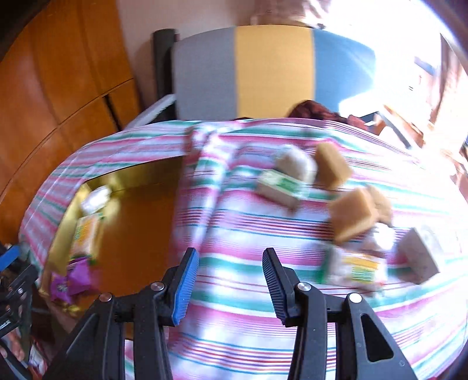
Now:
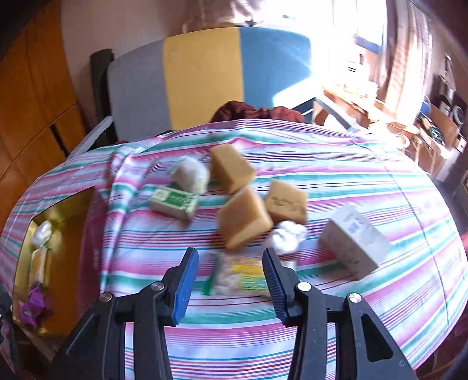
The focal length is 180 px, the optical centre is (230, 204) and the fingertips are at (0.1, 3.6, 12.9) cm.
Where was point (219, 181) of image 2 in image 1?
[321, 176]
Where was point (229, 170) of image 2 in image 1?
[337, 168]
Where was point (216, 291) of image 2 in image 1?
[328, 280]
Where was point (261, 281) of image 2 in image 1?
[368, 273]
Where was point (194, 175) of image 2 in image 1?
[303, 165]
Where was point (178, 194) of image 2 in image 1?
[289, 181]
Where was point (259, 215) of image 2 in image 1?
[370, 213]
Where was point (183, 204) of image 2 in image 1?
[295, 191]
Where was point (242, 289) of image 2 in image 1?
[352, 279]
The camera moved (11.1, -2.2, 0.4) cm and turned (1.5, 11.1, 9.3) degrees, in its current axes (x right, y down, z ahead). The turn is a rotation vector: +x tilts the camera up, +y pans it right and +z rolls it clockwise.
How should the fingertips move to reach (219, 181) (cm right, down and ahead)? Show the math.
Same point in image 1: (321, 176)
Lens distortion: too large to triangulate
Depth ≈ 30.9 cm
Right of the camera = (x - centre x) * depth / focal length = (219 - 230) * 30.9 / 180 = -1.9 cm
Down from the camera = (y - centre y) * depth / focal length = (181 - 204) * 30.9 / 180 = -3.9 cm
From the fingertips = (right, down, depth) - fingertips = (-1.9, -3.9, 30.9) - (0.1, 3.6, 12.9) = (-2.0, -7.5, 18.0) cm
Would the fingertips close on that exact spot? no
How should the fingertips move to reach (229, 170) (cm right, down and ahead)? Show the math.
Same point in image 1: (337, 168)
Lens distortion: too large to triangulate
Depth ≈ 28.0 cm
Right of the camera ≈ 0.0 cm
Down from the camera ≈ -5.3 cm
From the fingertips = (right, down, depth) - fingertips = (0.0, -5.3, 28.0) - (0.1, 3.6, 12.9) = (-0.1, -8.9, 15.1) cm
Would the fingertips close on that exact spot? no
